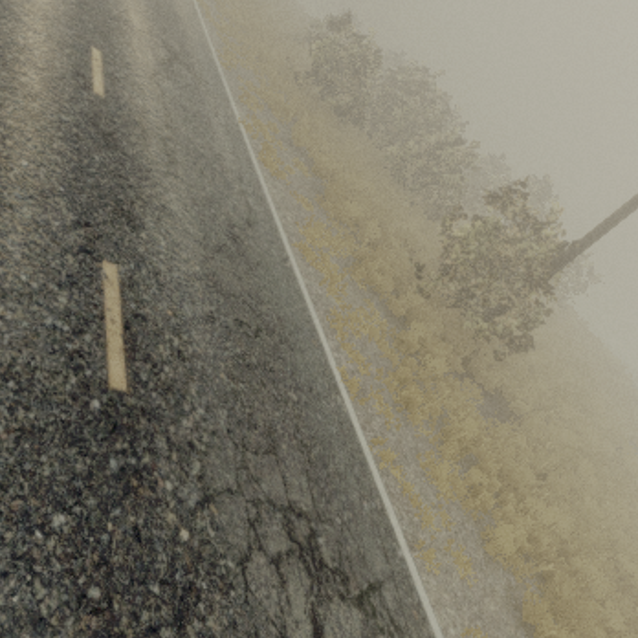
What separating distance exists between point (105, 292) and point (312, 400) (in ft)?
9.64

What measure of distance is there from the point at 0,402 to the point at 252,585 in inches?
98.4

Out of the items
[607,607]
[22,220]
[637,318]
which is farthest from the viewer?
[637,318]

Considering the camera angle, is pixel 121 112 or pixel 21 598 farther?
pixel 121 112

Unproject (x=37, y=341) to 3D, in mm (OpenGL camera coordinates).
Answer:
(-2450, -190, -5108)

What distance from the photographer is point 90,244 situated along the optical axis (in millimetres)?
6489

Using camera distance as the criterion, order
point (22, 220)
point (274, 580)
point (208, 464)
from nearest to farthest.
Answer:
point (274, 580) → point (208, 464) → point (22, 220)

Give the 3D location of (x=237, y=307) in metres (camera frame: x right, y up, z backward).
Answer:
(-1.09, 0.17, -7.80)

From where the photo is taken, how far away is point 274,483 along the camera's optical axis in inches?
237

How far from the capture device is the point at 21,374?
4.78m

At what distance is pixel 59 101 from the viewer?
8.13 meters

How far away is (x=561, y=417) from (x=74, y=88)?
44.2 feet

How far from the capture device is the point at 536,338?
1935cm

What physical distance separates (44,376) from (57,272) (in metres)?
1.37

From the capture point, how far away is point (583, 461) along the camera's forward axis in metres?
13.3

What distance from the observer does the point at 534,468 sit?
1219cm

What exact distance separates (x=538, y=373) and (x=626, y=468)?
3.35m

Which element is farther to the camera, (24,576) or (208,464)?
(208,464)

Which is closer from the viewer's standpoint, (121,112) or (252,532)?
(252,532)

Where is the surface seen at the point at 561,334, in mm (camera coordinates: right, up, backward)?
(9197, -549, -22283)

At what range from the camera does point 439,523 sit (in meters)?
8.16

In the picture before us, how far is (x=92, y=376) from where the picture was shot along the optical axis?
527 cm

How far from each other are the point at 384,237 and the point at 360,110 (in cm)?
811
